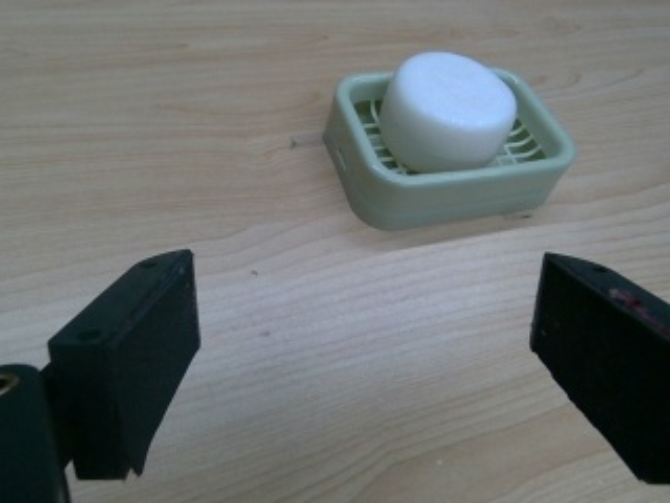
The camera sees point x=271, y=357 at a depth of 7.5 in.
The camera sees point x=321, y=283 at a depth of 8.4 in.
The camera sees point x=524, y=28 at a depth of 14.7 in.
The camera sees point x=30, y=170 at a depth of 8.6 in.
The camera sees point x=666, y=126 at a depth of 12.9 in.
